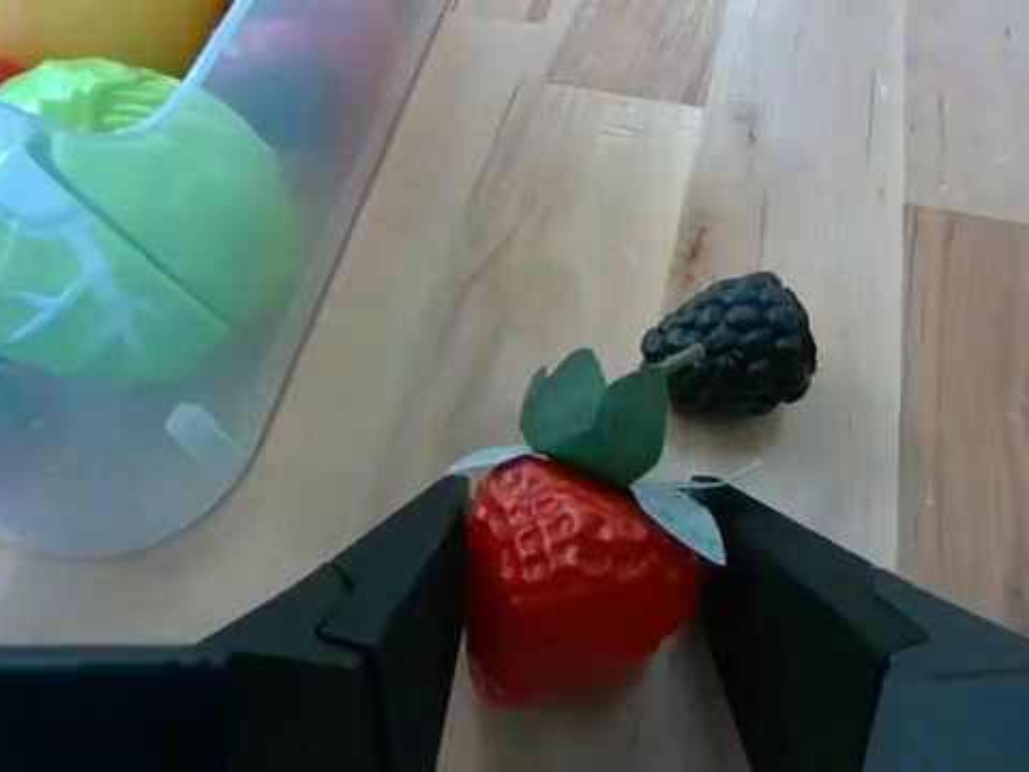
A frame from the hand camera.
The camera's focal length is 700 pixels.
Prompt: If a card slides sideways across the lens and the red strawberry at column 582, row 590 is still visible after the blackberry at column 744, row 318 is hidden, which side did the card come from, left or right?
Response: right

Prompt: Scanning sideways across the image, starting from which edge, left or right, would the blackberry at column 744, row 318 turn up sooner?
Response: right

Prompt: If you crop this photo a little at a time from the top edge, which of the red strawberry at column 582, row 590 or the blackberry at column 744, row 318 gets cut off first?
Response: the blackberry

